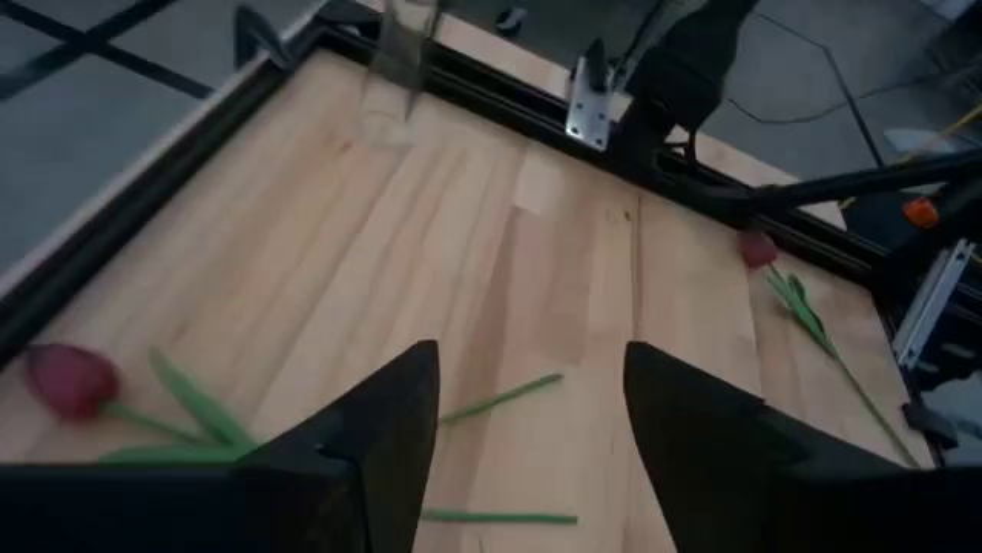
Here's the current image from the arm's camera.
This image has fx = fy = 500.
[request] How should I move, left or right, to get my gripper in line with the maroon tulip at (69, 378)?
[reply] left
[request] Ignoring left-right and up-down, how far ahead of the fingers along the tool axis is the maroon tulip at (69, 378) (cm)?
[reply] 12.8cm
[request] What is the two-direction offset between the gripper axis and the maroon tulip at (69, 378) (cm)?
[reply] left by 23.4cm / down by 8.1cm
